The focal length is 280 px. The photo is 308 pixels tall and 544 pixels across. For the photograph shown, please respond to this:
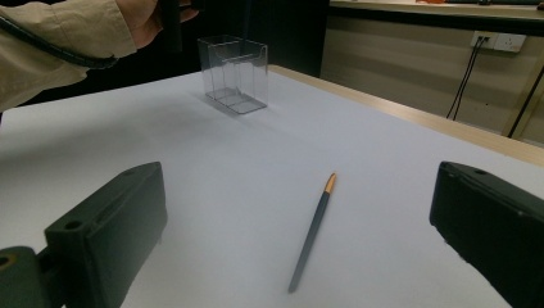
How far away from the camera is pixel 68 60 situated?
321mm

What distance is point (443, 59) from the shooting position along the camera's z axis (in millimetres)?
1318

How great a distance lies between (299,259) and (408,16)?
4.871 feet

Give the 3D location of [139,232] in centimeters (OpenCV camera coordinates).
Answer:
(-3.4, 2.1, 7.2)

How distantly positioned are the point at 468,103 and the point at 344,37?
0.740m

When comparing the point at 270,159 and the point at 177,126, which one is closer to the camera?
the point at 270,159

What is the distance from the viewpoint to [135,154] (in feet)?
1.166

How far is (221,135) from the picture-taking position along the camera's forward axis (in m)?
0.395

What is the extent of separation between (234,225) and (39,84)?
0.284 meters

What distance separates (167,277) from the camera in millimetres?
209

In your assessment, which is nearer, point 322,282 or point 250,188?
point 322,282

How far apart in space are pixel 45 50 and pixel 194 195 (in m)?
0.234

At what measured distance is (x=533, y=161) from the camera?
36.2 cm

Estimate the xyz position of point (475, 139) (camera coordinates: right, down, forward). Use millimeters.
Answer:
(302, -21, 410)

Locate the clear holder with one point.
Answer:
(234,72)

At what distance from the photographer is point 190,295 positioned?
0.646 feet

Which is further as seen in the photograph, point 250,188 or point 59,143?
point 59,143

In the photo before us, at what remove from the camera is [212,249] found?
0.230m
